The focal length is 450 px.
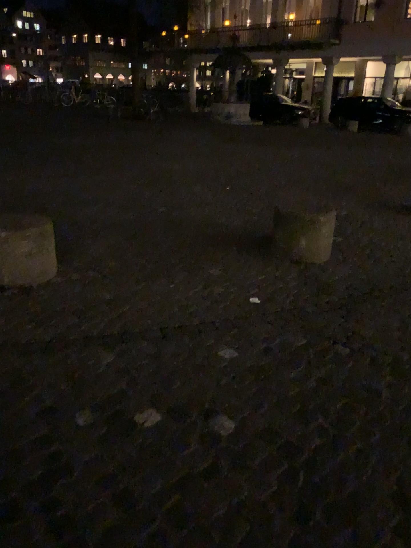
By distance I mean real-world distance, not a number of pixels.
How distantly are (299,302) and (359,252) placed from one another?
115cm

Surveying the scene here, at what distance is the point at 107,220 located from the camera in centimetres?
448

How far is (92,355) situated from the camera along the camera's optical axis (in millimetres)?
2334

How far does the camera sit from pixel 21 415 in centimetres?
189

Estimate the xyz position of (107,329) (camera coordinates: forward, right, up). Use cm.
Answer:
(259, -56, -35)

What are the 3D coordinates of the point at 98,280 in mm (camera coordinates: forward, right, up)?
(3205, -751, -88)

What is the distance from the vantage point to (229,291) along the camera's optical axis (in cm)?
309

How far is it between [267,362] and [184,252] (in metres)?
1.63

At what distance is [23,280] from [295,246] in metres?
2.03

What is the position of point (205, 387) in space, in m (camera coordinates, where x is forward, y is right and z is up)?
(2.08, 0.00, -0.55)

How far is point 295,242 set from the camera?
356 cm

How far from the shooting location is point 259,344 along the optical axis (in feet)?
8.09

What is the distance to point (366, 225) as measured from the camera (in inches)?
179

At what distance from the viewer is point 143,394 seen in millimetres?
2023

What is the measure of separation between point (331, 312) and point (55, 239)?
2413 mm

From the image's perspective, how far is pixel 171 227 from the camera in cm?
434

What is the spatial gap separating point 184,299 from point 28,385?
1.16 metres
